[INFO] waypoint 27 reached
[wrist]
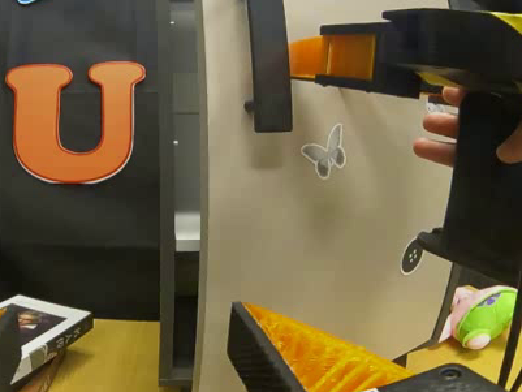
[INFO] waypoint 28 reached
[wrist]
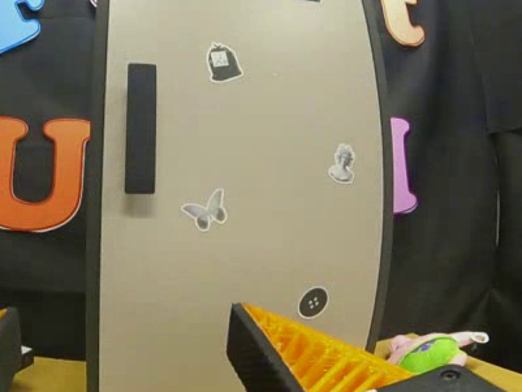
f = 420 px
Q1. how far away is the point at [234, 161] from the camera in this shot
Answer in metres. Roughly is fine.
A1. The point at [234, 161] appears at a camera distance of 0.46 m.

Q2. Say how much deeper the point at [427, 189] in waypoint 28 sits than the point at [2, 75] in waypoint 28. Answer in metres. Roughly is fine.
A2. The depth gap between the point at [2, 75] in waypoint 28 and the farther point at [427, 189] in waypoint 28 is 0.35 m.

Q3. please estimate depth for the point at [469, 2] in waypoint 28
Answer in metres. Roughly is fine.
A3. The point at [469, 2] in waypoint 28 is at a depth of 1.07 m.

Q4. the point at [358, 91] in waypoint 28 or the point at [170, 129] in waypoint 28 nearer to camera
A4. Of the point at [170, 129] in waypoint 28 and the point at [358, 91] in waypoint 28, the one nearer the lens is the point at [170, 129] in waypoint 28.

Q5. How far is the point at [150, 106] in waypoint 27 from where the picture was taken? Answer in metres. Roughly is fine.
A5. The range from the camera to the point at [150, 106] in waypoint 27 is 0.79 m.

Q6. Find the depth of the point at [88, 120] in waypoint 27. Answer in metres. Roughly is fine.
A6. The camera is separated from the point at [88, 120] in waypoint 27 by 0.77 m.

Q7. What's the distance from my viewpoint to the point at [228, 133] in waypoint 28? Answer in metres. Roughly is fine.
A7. The camera is separated from the point at [228, 133] in waypoint 28 by 0.46 m.

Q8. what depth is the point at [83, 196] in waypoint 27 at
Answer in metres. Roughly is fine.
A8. The distance between the lens and the point at [83, 196] in waypoint 27 is 0.78 m.

